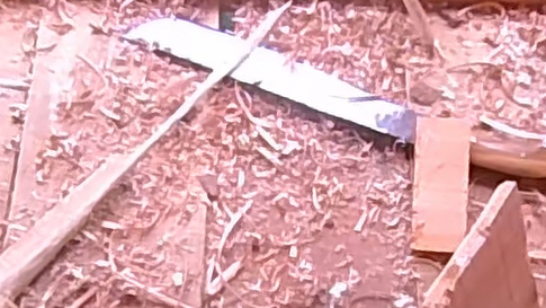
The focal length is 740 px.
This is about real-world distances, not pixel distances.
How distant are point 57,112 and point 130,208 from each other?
123 mm

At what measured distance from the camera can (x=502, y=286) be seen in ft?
1.344

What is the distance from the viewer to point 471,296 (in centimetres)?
38.0

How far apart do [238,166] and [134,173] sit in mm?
94

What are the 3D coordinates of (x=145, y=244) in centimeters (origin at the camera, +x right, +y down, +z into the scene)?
(-11.1, 7.9, 64.1)

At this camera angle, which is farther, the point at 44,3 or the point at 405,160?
the point at 44,3

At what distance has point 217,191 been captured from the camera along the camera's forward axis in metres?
0.664

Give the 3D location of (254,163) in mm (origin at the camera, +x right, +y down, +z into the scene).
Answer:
(-17, 8, 677)

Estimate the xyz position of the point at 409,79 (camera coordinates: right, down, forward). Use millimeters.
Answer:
(130, -71, 717)

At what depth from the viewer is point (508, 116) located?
698mm

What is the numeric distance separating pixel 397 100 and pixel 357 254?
0.515 feet

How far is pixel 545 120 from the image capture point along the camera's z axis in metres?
0.692

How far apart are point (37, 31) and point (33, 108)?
89 millimetres

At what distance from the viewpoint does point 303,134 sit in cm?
69.1

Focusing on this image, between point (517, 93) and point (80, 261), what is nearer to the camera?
point (80, 261)

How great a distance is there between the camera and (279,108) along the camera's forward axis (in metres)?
0.698

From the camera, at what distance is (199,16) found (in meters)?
0.746

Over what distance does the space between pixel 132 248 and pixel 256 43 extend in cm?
23.5

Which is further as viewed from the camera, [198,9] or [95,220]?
[198,9]

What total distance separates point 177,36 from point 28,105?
157 mm

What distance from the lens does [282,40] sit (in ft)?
2.397
